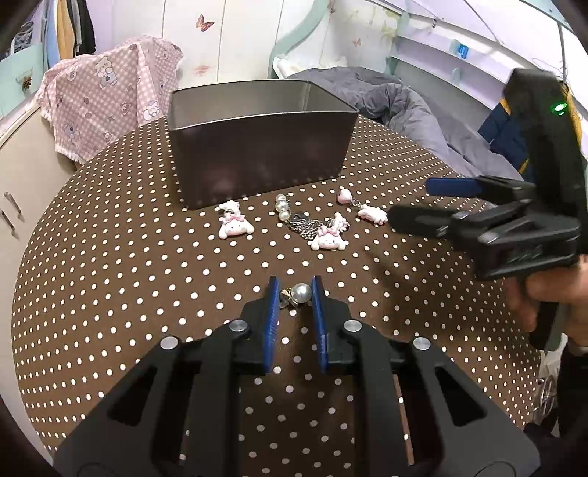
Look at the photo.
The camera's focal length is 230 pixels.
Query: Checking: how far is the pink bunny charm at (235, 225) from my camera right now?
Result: The pink bunny charm at (235, 225) sits about 0.147 meters away.
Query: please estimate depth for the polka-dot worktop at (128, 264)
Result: It's 0.120 meters away.
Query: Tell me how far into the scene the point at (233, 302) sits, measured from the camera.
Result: 0.120 meters from the camera.
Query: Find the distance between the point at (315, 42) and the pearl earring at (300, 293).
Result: The distance is about 1.855 meters.
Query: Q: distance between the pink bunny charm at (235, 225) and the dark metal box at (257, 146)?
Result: 0.055 meters or so.
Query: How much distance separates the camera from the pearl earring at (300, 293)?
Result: The depth is 0.125 meters.
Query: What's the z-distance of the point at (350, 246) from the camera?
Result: About 0.158 meters.
